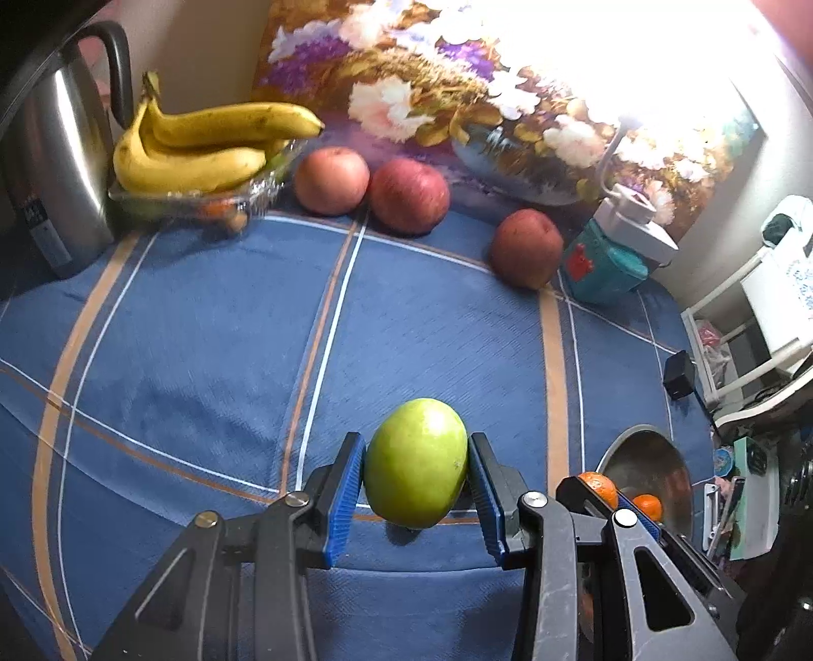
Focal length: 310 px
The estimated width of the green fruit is 0.037 m.
